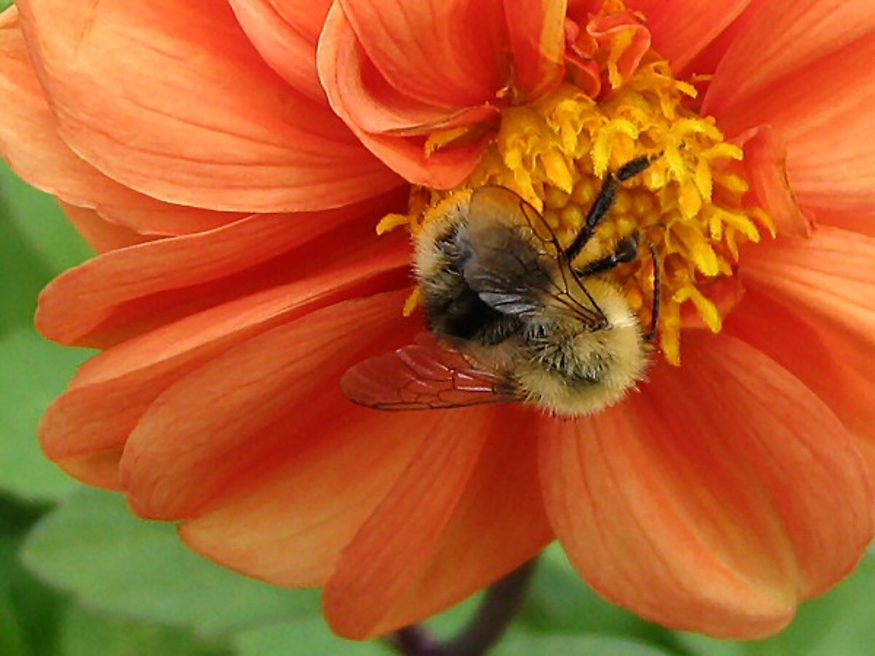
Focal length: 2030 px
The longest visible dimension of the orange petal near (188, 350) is 1.0 inches.
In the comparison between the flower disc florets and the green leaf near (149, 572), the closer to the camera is the flower disc florets.
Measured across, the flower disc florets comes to 0.6 inches.
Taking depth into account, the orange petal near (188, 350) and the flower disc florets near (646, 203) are 1.2 inches apart.
